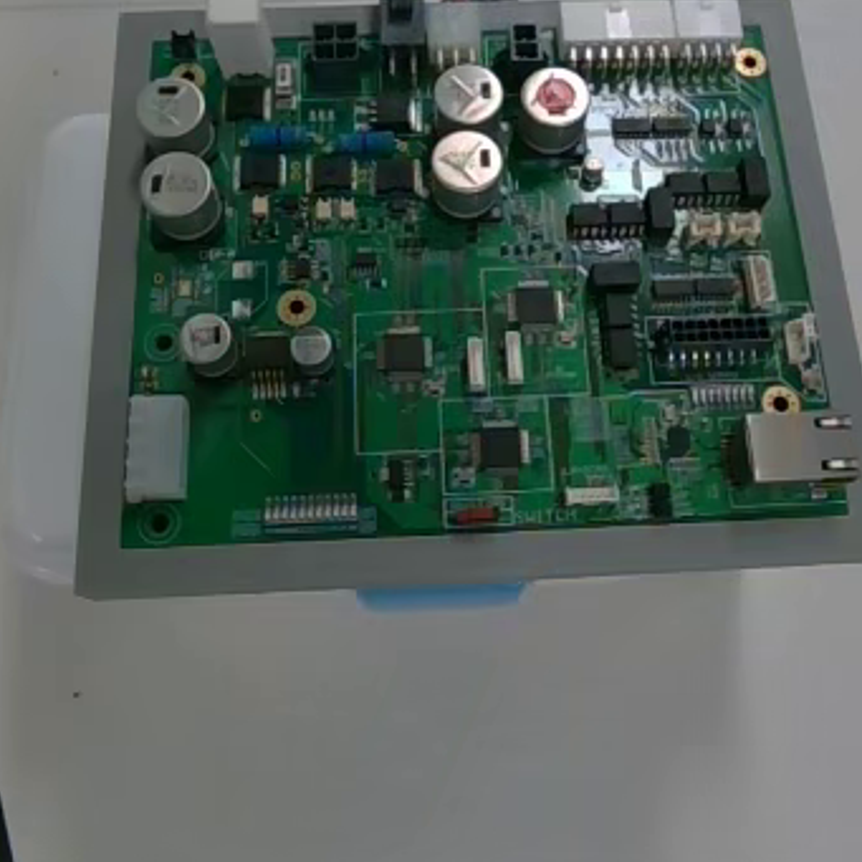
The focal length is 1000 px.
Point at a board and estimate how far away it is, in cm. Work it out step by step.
Pixel: (420, 400)
Opposite edges: (137, 291), (804, 269)
Apparent span = √((804 - 137)² + (291 - 269)²) = 667 px
Actual span ≈ 16.9 cm
Depth = focal length · actual span / apparent span = 1000 · 16.9 / 667 = 25.3 cm
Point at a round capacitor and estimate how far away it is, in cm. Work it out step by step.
Pixel: (463, 175)
Opposite edges: (466, 130), (466, 218)
Apparent span = 218 - 130 = 88 px
Actual span ≈ 2.2 cm
Depth = focal length · actual span / apparent span = 1000 · 2.2 / 88 = 25.0 cm
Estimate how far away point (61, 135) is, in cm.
30.3
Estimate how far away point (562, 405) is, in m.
0.242
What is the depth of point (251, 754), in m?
0.348
